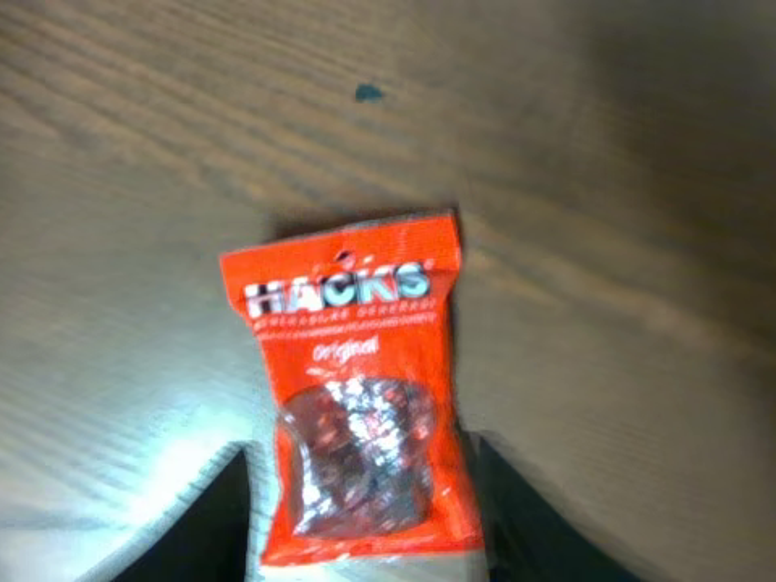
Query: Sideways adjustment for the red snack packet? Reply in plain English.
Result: 0.6 centimetres left or so.
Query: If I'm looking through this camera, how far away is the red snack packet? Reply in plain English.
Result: 24.3 centimetres, roughly.
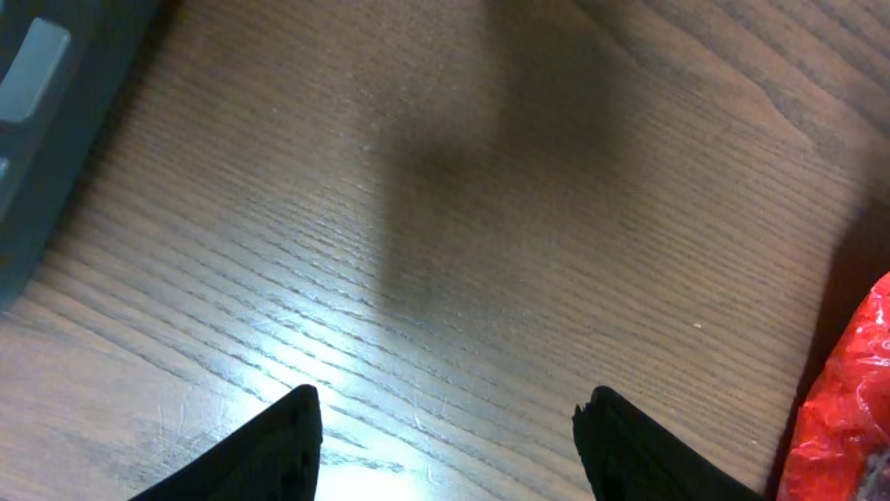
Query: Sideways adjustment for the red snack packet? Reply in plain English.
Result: 15.2 centimetres right or so.
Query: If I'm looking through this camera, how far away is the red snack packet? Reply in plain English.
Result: 17.4 centimetres, roughly.
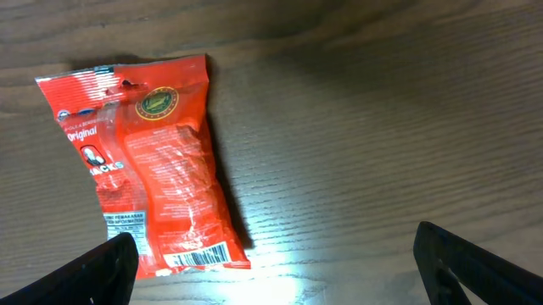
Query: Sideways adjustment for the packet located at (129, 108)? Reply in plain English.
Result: 9.3 centimetres left or so.
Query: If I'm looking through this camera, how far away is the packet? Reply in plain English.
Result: 18.2 centimetres, roughly.
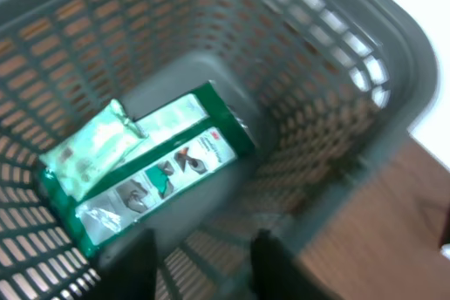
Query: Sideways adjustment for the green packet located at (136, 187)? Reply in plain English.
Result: 9.4 centimetres left or so.
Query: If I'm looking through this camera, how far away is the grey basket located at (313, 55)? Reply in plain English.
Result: 35.3 centimetres, roughly.
